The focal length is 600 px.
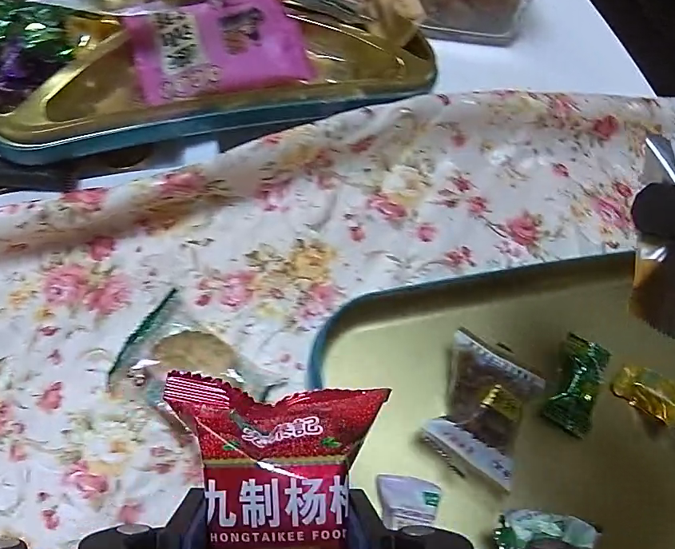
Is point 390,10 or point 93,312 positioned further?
point 390,10

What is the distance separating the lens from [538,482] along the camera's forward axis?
0.999 ft

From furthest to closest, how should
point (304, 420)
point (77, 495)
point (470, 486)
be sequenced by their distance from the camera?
point (470, 486) > point (77, 495) > point (304, 420)

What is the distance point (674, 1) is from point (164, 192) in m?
0.812

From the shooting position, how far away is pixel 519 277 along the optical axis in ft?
1.125

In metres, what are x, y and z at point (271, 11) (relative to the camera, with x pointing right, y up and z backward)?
(-0.038, 0.167, -0.350)

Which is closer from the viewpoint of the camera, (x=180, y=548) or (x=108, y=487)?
(x=180, y=548)

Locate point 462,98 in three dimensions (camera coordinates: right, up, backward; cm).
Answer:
(8.4, 11.8, -37.9)

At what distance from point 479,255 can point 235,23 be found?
8.14 inches

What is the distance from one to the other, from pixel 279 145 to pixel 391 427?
6.61 inches

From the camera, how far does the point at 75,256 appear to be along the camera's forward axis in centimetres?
33.0

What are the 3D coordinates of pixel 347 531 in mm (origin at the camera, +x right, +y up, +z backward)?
(3, -56, -123)

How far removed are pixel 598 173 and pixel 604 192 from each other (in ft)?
0.055

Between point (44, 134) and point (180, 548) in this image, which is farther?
point (44, 134)

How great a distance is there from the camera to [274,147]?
1.098 feet

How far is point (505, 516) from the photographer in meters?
0.286

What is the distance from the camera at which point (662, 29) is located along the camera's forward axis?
2.529ft

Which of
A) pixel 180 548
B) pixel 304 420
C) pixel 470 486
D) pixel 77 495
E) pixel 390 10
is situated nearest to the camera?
pixel 180 548

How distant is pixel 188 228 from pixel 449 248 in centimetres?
15.8

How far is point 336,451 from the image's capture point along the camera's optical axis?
0.135 metres

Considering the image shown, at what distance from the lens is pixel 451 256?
0.361m

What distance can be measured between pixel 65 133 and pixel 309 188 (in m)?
0.151

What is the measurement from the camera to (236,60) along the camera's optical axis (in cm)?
34.3
